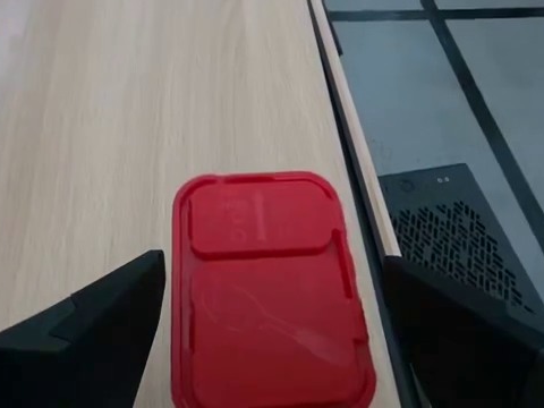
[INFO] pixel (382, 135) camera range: 1.4 m
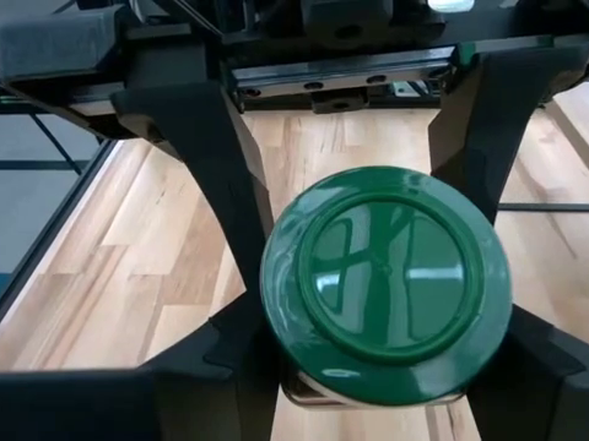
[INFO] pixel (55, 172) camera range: 1.9 m
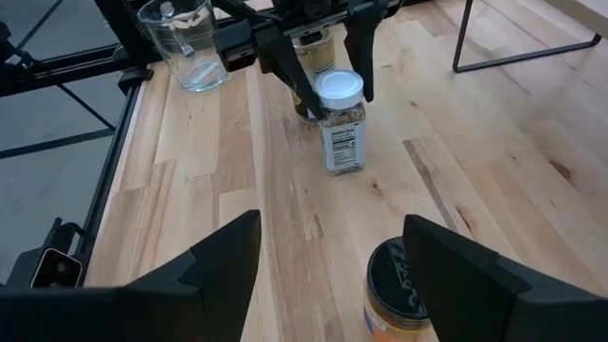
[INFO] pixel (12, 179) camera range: 1.6 m
